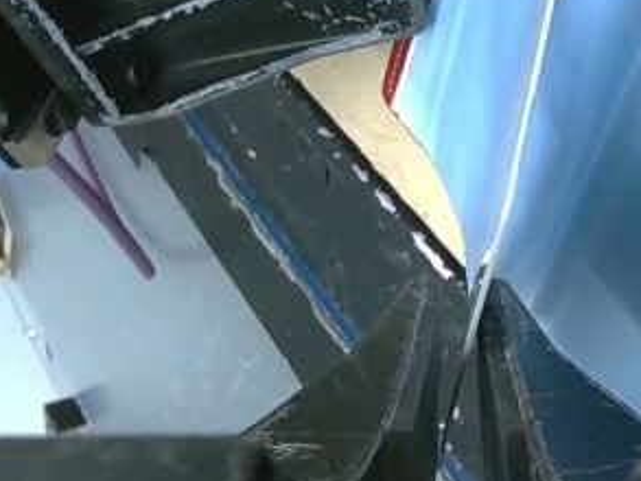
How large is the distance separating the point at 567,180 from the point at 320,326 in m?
0.15

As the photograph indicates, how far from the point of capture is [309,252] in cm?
30.6

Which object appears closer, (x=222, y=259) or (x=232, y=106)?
(x=232, y=106)

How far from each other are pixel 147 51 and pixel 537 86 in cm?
9.7

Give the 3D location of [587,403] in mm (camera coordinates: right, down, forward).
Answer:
(27, 17, 86)

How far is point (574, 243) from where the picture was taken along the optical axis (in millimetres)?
174

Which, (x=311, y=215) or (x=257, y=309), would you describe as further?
(x=257, y=309)

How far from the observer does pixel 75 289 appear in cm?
64.0

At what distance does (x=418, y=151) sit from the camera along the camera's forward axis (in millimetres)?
235

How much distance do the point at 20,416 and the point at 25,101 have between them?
2.63 m

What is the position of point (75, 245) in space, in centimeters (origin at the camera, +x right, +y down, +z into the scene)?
(-15.8, 0.3, 60.0)

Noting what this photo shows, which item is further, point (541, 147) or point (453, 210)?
point (453, 210)

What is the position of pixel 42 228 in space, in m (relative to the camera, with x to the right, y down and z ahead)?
(-0.201, -0.010, 0.675)

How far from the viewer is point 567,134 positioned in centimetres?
16.3

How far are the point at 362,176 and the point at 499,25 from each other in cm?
9.1

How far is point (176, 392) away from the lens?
0.50 metres

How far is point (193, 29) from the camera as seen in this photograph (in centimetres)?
21.0

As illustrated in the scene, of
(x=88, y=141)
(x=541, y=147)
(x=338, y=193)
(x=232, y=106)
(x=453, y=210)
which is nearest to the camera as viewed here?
(x=541, y=147)

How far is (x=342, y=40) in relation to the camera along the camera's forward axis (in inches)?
8.02

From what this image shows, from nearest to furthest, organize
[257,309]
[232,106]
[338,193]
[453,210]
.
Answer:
[453,210] < [338,193] < [232,106] < [257,309]

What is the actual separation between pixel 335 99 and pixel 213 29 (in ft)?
0.21

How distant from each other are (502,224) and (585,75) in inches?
1.68

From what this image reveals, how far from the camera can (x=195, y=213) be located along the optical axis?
0.38m
